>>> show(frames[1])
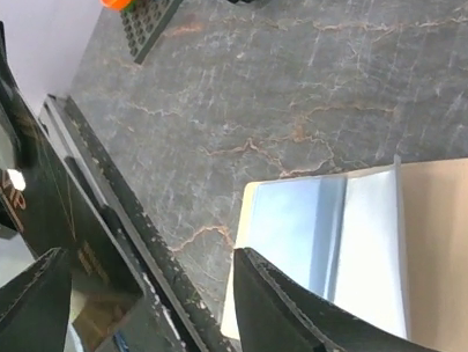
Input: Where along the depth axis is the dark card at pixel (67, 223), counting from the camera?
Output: 6.5 inches
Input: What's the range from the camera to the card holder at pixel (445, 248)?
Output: 9.5 inches
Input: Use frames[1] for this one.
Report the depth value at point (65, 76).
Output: 30.6 inches
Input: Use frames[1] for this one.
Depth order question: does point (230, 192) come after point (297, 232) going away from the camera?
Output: yep
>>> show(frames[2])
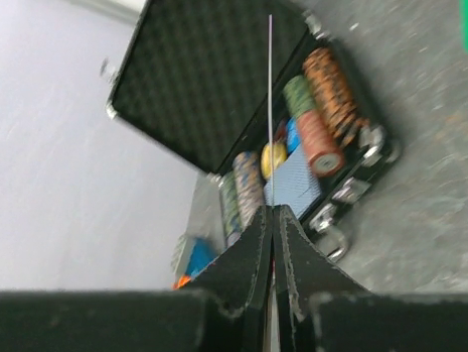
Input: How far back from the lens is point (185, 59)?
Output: 24.2 inches
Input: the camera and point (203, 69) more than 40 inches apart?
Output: nope
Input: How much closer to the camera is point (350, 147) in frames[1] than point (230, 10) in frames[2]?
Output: 10.1 inches
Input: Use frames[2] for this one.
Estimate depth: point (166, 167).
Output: 37.5 inches
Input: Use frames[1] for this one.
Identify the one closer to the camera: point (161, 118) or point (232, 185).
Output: point (232, 185)
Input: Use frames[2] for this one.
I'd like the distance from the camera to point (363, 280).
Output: 15.8 inches
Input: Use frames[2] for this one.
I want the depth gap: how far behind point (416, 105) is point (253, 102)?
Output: 8.9 inches
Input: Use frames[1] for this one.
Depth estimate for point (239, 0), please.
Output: 15.7 inches
